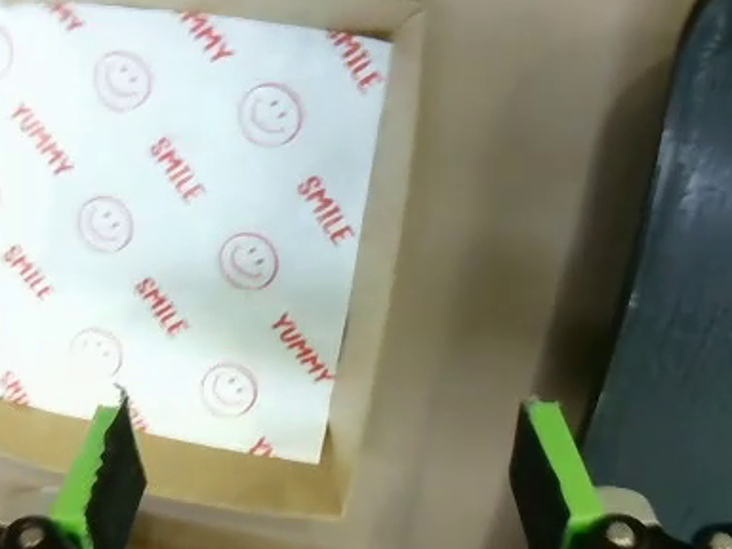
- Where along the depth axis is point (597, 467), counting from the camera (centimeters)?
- Roughly 21.8 cm.
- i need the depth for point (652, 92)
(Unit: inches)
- Roughly 7.2 in.
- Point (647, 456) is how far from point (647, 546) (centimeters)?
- Roughly 13.7 cm.
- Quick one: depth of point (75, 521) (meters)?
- Roughly 0.094 m.
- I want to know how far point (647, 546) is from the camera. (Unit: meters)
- Roughly 0.092 m.
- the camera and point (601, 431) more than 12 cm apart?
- Yes.
